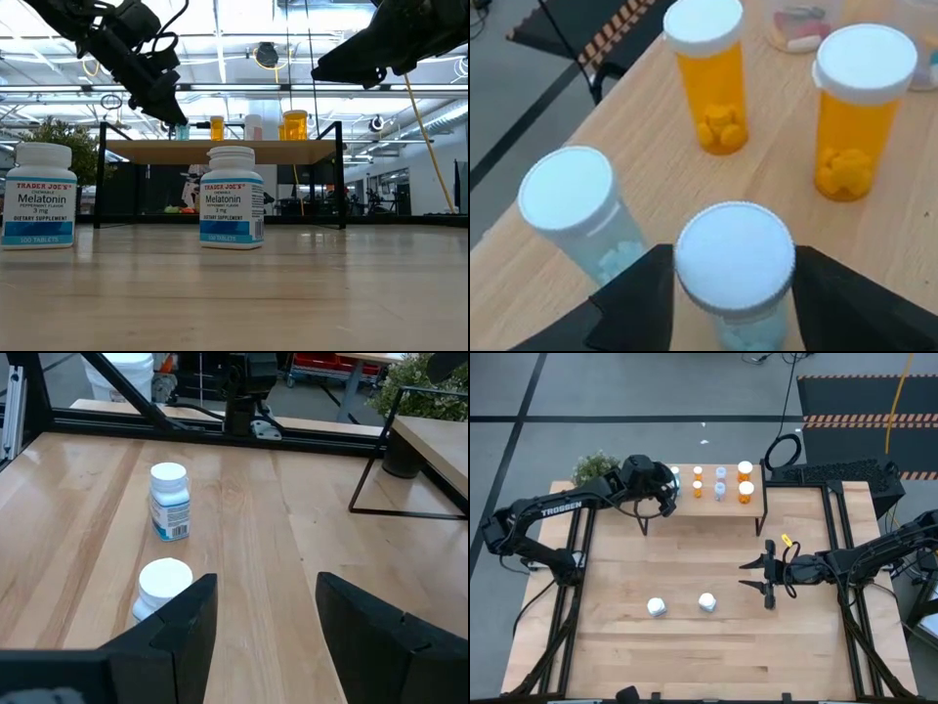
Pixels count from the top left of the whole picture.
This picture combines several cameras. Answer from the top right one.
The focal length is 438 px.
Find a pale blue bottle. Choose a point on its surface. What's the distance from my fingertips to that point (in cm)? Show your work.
Where the fingertips would meet: at (732, 271), depth ~ 11.0 cm
Pale blue bottle: at (736, 278), depth ~ 9.5 cm
Ahead = object depth - fingertip depth = 9.5 - 11.0 = -1.5 cm
Right of the fingertips ~ -0.1 cm
Down from the fingertips ~ -0.1 cm
Straight-line distance = sqrt(ahead**2 + right**2 + down**2) = sqrt((-1.5)**2 + (-0.1)**2 + (-0.1)**2) = 1.5 cm
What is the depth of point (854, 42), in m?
0.123
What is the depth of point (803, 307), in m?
0.097
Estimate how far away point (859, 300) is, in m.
0.075
